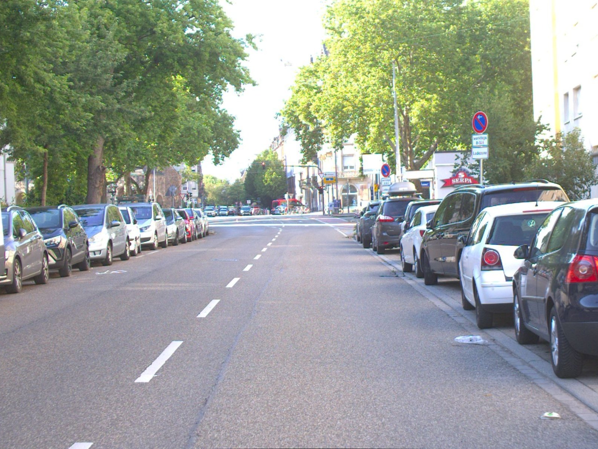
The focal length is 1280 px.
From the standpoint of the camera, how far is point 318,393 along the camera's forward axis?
9.95m

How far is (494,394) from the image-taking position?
983 cm

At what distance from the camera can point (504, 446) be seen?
7.87 metres

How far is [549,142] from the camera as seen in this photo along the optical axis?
56970mm

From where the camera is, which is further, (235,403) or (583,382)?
(583,382)

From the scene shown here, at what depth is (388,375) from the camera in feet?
36.3

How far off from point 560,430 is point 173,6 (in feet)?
171

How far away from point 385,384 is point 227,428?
243cm

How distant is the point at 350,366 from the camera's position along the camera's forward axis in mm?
11727

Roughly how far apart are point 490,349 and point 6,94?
26826 millimetres

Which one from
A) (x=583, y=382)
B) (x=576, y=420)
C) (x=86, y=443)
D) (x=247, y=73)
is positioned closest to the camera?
(x=86, y=443)

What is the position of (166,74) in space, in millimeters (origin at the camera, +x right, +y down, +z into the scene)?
(-6208, -7000, 60156)

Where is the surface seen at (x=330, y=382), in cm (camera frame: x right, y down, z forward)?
(27, 132, 1073)

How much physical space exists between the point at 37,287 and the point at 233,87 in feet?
121

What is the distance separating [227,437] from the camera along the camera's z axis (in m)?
8.19

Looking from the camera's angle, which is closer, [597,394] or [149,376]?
[597,394]

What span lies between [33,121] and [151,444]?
113 feet

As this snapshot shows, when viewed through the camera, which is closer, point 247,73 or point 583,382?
point 583,382

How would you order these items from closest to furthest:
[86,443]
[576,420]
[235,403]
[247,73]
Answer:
[86,443] → [576,420] → [235,403] → [247,73]

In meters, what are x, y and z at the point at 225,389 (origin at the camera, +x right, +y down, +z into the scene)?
(-0.59, 1.31, 10.23)

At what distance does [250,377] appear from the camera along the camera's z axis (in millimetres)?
11044

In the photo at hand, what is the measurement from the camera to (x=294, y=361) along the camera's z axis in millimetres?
12098

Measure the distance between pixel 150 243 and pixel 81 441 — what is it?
1320 inches
